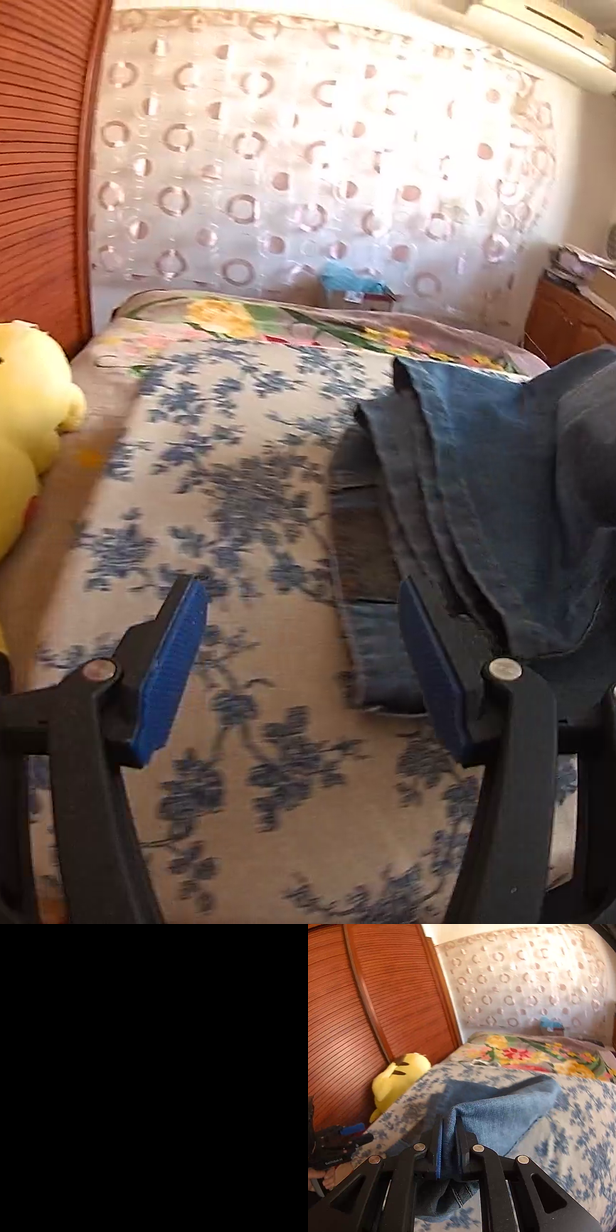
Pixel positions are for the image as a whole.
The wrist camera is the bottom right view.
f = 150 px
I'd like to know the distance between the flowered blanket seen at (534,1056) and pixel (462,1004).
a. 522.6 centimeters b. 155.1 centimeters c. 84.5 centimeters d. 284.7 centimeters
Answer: b
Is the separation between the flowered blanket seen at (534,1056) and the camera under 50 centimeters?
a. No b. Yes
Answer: a
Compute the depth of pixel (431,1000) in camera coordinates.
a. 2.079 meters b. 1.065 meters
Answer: b
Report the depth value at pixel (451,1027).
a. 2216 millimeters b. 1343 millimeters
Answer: b
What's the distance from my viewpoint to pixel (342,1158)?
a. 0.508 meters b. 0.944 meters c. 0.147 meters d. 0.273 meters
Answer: c
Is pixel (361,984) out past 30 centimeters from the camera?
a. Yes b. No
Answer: a
